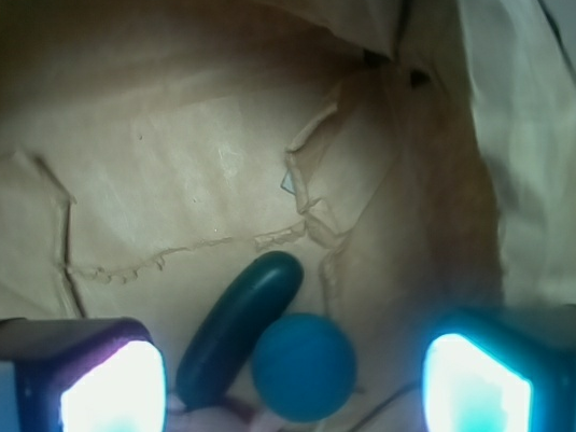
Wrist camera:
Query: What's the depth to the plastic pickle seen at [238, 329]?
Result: 14.1 centimeters
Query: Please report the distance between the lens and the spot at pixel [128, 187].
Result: 15.3 centimeters
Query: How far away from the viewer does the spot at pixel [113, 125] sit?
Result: 15.0 centimeters
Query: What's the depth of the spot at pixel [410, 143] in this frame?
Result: 16.3 centimeters
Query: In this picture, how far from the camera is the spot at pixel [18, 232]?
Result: 14.5 centimeters
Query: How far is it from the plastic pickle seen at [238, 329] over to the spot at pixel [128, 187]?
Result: 7.7 centimeters
